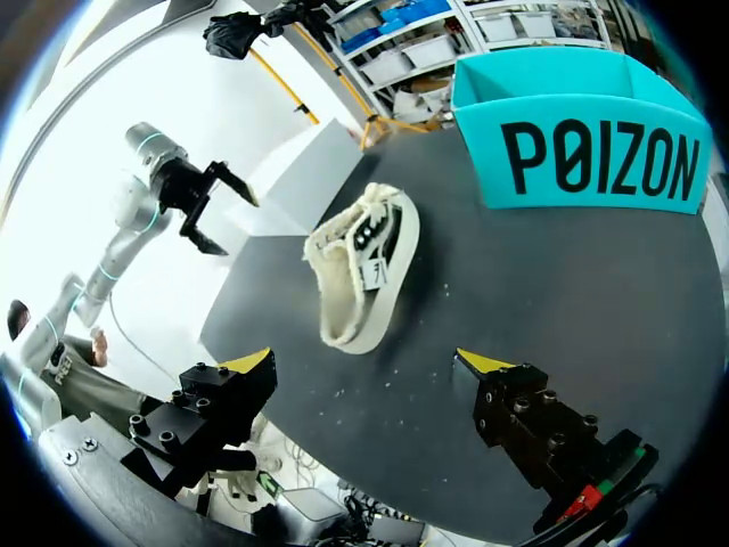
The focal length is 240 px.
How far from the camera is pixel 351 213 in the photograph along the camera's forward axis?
0.328 metres

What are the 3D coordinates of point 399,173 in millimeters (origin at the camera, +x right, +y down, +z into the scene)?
(70, -201, 471)

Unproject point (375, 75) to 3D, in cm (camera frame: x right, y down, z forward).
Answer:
(9.1, -181.1, 170.5)

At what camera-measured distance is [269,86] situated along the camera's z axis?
1.496 metres

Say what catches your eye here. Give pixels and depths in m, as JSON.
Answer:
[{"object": "shoe", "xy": [359, 268], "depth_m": 0.268}]

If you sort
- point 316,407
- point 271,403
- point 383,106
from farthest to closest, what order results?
point 383,106 > point 271,403 > point 316,407

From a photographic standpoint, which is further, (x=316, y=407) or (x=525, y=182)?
(x=316, y=407)

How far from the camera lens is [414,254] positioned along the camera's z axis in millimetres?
331

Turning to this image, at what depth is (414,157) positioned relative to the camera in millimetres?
475

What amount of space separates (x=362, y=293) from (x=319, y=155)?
1.312ft

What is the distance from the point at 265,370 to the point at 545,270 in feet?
0.900

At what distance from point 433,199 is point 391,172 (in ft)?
0.534

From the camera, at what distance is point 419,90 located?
5.949ft

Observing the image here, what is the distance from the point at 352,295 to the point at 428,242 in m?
0.132

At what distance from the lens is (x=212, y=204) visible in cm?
136.6

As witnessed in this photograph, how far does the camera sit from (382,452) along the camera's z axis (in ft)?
0.677

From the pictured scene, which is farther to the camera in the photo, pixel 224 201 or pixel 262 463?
pixel 224 201

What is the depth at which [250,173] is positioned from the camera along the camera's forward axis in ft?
5.087
